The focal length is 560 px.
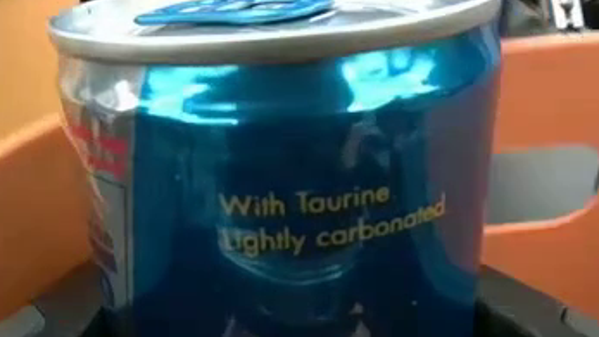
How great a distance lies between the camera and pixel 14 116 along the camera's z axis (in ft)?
0.602

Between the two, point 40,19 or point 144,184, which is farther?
point 40,19

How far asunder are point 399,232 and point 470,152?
1.2 centimetres

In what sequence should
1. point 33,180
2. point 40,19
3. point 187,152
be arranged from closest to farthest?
point 187,152, point 33,180, point 40,19

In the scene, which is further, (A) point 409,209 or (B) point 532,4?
(B) point 532,4

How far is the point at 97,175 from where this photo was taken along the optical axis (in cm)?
6.4

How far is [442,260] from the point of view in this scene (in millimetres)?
70

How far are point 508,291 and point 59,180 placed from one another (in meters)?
0.074

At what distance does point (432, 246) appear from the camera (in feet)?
0.221

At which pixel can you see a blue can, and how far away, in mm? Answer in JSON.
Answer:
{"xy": [277, 196], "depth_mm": 58}

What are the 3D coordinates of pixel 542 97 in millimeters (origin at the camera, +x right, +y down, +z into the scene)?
(48, -14, 119)

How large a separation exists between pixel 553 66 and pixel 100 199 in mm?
92

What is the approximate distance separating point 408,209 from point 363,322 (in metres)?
0.015

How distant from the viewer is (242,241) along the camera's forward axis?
0.060m

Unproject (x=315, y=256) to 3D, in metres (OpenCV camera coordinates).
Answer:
(0.001, 0.010, 0.062)

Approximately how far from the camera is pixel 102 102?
6.0 cm

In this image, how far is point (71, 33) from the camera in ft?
0.202

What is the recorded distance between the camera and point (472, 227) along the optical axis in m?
0.072
